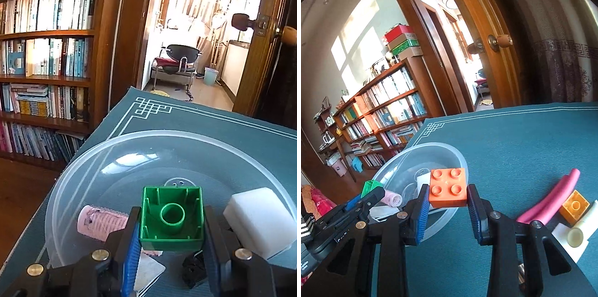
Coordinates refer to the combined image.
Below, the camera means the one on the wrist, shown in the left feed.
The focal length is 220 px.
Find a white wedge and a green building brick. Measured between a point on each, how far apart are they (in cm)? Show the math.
White wedge: at (148, 271), depth ~ 13.9 cm
Green building brick: at (172, 217), depth ~ 11.6 cm
Difference in the image plane ~ 5.0 cm
Depth difference = 13.9 - 11.6 = 2.3 cm
Total distance = sqrt(difference in the image plane**2 + depth difference**2) = sqrt(5.0**2 + 2.3**2) = 5.5 cm
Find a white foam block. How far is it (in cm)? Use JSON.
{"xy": [263, 221], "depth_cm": 15.6}
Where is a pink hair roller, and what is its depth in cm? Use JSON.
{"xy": [100, 222], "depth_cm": 15.9}
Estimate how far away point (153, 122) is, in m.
0.364
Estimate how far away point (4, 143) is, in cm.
119.7
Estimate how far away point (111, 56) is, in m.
1.045
